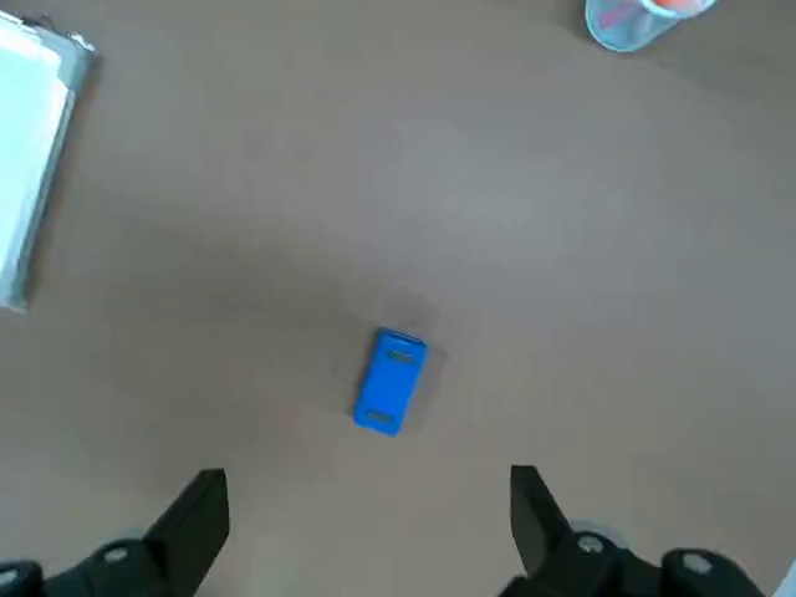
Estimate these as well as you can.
Question: What's the grasp width for the blue eraser? (in centimetres) No need to be exact.
Answer: 6 cm

Question: So how far away from us is the blue eraser in this picture? (in centimetres) No need to be exact.
Answer: 52 cm

Question: Estimate the actual length of the blue eraser. (in centimetres) No need to be exact.
Answer: 11 cm

